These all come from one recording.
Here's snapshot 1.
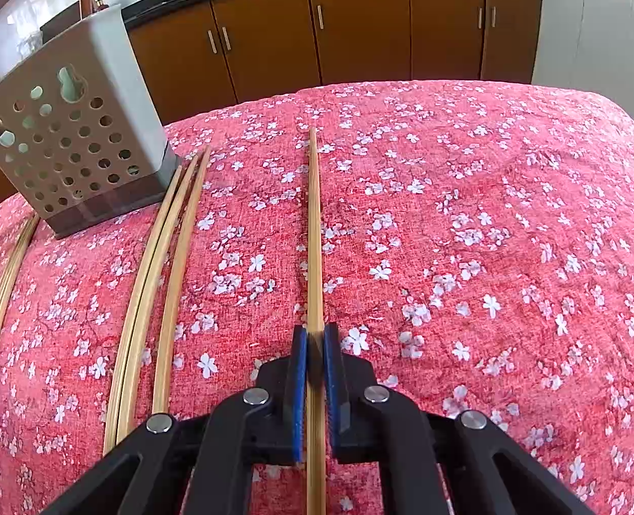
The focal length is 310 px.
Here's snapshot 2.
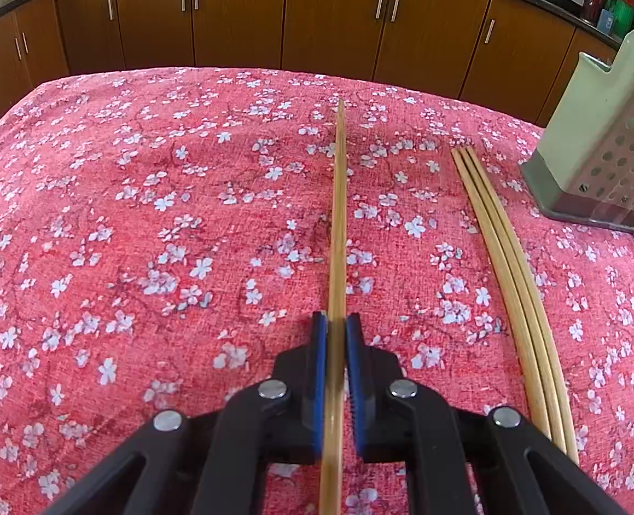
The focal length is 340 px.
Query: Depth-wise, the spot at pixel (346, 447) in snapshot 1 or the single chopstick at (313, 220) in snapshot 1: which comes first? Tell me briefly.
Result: The spot at pixel (346, 447) in snapshot 1.
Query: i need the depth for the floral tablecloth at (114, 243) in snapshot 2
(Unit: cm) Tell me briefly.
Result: It's roughly 14.2 cm from the lens.
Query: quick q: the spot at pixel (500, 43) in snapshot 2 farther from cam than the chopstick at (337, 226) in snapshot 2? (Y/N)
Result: Y
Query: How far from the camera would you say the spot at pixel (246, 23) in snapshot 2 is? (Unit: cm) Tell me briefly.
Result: The depth is 103.9 cm.
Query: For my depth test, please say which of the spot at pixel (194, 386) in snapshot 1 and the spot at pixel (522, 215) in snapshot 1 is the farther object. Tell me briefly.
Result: The farther one is the spot at pixel (522, 215) in snapshot 1.
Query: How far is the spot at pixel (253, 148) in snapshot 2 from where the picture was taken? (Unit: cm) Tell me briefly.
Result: Its depth is about 18.9 cm.
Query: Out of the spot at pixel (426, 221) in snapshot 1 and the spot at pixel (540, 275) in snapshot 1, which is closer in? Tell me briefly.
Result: The spot at pixel (540, 275) in snapshot 1, I think.
